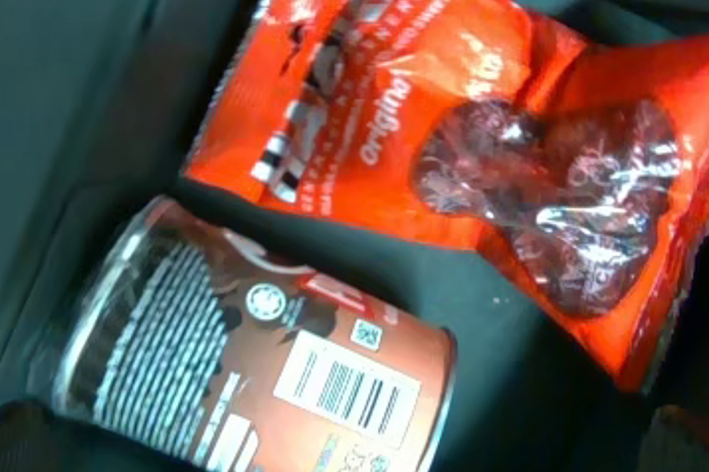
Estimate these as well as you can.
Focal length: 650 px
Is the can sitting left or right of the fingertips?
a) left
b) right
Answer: a
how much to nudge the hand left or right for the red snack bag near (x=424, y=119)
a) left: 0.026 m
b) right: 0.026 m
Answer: b
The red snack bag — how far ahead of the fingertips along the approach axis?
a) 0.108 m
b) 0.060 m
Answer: a
